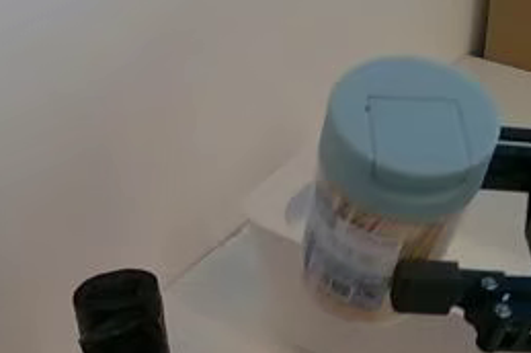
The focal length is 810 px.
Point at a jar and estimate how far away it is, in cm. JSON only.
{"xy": [411, 128], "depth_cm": 23.1}
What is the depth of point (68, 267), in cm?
58.5
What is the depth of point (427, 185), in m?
0.23
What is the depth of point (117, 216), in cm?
60.7
